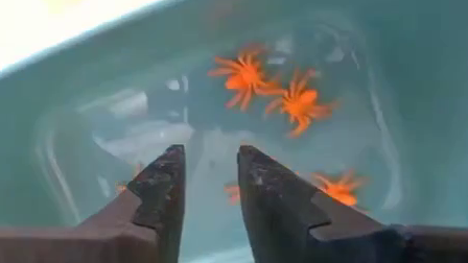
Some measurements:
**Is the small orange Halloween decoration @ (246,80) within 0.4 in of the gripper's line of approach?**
No.

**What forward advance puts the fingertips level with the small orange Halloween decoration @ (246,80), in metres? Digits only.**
0.062

